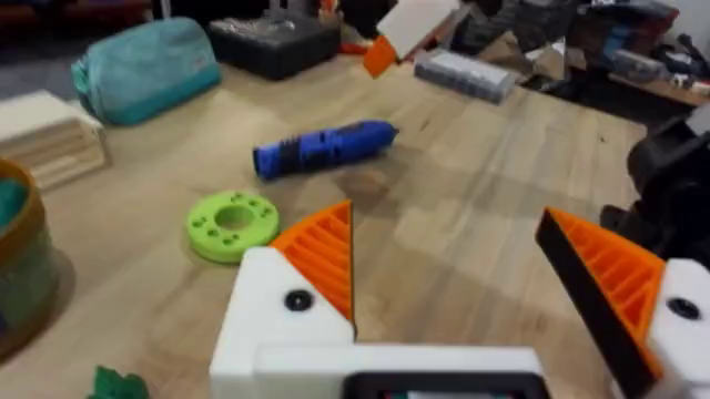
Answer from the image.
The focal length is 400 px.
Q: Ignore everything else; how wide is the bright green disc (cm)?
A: 8.4 centimetres.
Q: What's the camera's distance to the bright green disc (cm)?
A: 41.5 centimetres.
